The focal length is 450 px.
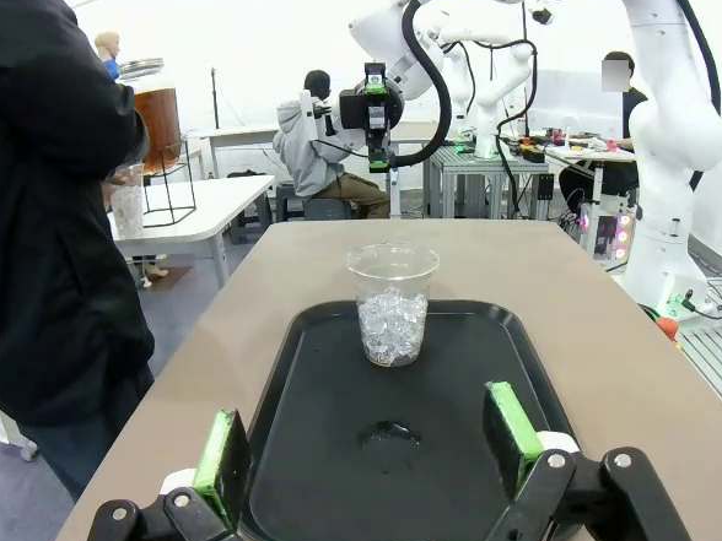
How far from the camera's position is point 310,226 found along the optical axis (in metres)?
0.875

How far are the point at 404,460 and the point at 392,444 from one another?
0.066 feet

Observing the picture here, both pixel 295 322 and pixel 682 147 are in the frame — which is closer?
pixel 295 322

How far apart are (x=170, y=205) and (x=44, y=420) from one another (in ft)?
2.409

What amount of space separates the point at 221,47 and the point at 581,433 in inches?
148.36

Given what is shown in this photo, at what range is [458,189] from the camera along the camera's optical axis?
7.817ft

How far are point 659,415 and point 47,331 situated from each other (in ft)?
2.044

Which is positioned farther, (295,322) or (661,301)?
(661,301)

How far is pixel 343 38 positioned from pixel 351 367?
133.58 inches

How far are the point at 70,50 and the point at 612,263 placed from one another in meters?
2.937

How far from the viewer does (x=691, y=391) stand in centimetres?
35.9

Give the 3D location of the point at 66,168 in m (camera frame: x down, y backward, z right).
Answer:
(-0.109, -0.393, -0.313)

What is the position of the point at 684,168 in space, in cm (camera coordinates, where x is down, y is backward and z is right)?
(-17.8, -61.9, 56.7)

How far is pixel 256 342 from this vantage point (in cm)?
50.1

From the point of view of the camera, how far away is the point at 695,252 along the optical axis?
2.647 meters

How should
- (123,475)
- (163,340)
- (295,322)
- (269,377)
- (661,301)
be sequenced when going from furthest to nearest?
(163,340), (661,301), (295,322), (269,377), (123,475)

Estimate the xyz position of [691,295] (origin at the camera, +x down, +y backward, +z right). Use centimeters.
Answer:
(4.6, -67.9, 62.8)

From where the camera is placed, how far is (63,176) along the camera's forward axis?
39.8 centimetres

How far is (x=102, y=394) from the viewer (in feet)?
1.470

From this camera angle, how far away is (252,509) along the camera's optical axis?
0.286 meters

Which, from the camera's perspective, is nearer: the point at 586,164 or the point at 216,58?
the point at 586,164

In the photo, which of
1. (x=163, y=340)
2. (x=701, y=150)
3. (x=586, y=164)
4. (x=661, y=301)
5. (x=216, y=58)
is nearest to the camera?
(x=701, y=150)

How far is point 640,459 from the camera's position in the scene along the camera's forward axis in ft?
0.286
